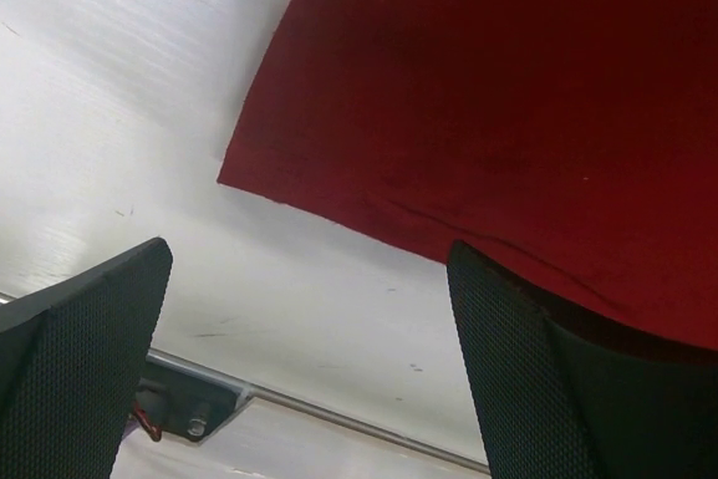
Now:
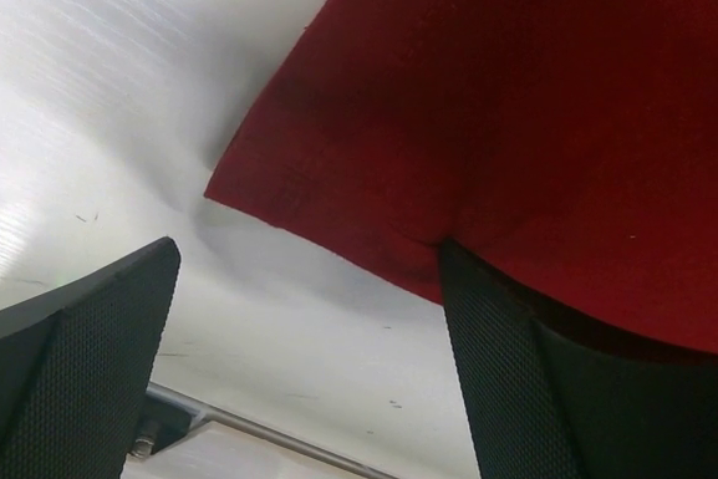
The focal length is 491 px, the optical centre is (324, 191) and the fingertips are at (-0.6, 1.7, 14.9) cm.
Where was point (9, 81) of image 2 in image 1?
[53, 102]
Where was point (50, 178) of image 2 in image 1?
[90, 180]
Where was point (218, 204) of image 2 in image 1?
[230, 186]
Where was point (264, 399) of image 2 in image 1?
[298, 373]
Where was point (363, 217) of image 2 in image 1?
[352, 185]
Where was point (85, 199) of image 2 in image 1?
[121, 195]
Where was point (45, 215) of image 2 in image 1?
[90, 214]
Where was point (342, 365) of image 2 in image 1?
[362, 331]
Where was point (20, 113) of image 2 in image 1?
[63, 127]
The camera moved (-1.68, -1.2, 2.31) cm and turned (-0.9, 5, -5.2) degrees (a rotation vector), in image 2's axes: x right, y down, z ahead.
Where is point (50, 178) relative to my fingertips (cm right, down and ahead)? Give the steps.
Same point in image 1: (90, 180)
Lens distortion: small
Without the rotation = (90, 180) rotated by (0.9, -5, 5.2) degrees = (37, 147)
Shift in y = 147 - 178 = -31 px
Pixels from centre = 147 - 191 = -44 px
Depth = (focal length * move down - pixels from centre * move ahead) / shift = (491 * (-1.2) - (-44) * 2.31) / (-31) = (-589.2 - (-101.64)) / (-31) = -487.56 / (-31) = 15.7 cm
Right of the camera = (x - centre x) * depth / focal length = (50 - 324) * 15.7 / 491 = -8.8 cm
Down from the camera = (y - centre y) * depth / focal length = (178 - 191) * 15.7 / 491 = -0.4 cm
Offset = (right, down, depth) - fingertips = (-8.8, -0.4, 15.7) - (-0.6, 1.7, 14.9) = (-8.2, -2.1, 0.8) cm
Is that point where the fingertips would close? no
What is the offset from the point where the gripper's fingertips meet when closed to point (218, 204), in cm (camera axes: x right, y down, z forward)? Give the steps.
Same point in image 1: (230, 186)
Lens distortion: small
Without the rotation = (230, 186) rotated by (0.9, -5, 5.2) degrees = (186, 167)
Shift in y = 167 - 204 = -37 px
Pixels from centre = 167 - 191 = -24 px
Depth = (focal length * move down - pixels from centre * move ahead) / shift = (491 * (-1.2) - (-24) * 2.31) / (-37) = (-589.2 - (-55.44)) / (-37) = -533.76 / (-37) = 14.4 cm
Right of the camera = (x - centre x) * depth / focal length = (218 - 324) * 14.4 / 491 = -3.1 cm
Down from the camera = (y - centre y) * depth / focal length = (204 - 191) * 14.4 / 491 = 0.4 cm
Offset = (right, down, depth) - fingertips = (-3.1, 0.4, 14.4) - (-0.6, 1.7, 14.9) = (-2.5, -1.3, -0.5) cm
Is that point where the fingertips would close? maybe
